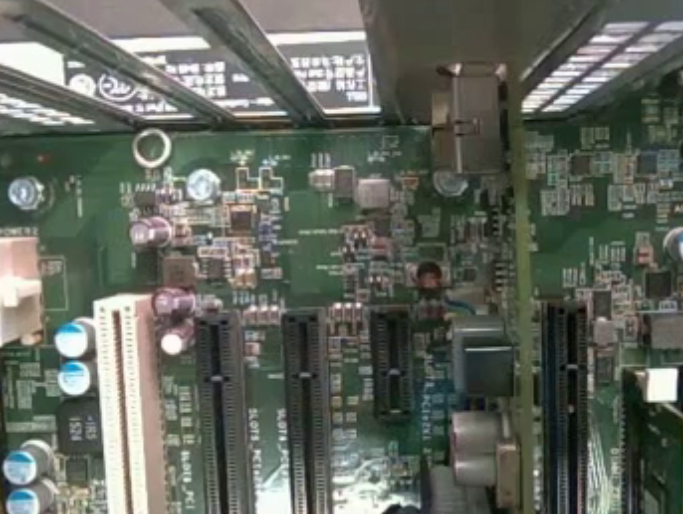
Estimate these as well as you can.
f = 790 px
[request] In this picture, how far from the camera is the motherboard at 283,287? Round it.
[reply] 19cm
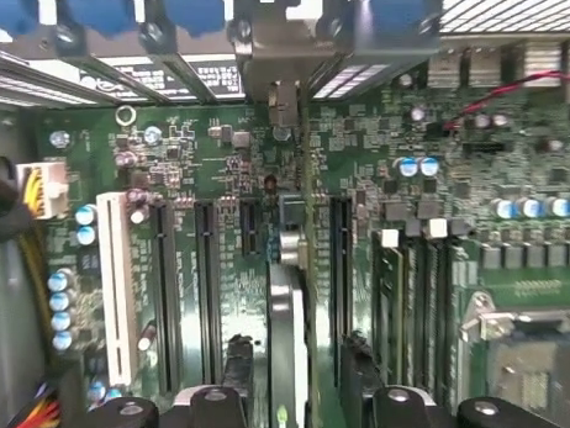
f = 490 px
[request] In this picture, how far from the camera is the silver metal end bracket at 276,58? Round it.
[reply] 12cm
